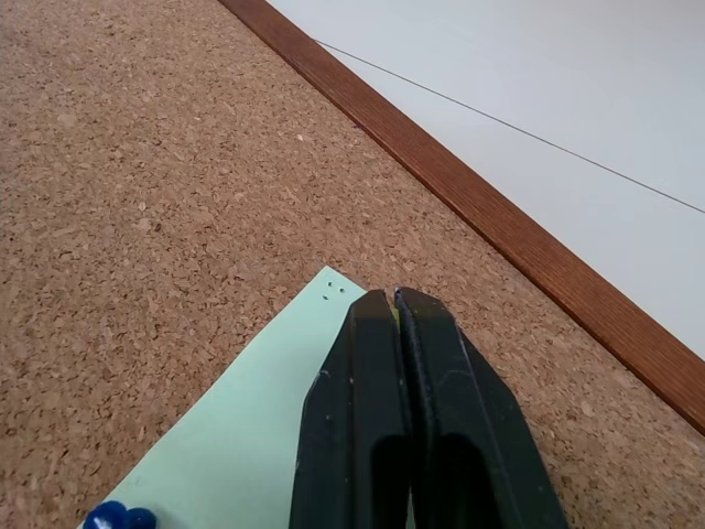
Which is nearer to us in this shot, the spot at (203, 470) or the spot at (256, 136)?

spot at (203, 470)

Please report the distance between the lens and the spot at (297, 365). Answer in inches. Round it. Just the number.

4

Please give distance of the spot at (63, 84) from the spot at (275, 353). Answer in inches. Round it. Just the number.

5

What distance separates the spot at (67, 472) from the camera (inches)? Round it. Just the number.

3

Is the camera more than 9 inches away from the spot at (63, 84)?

No.

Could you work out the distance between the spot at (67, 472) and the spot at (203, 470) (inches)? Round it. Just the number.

1

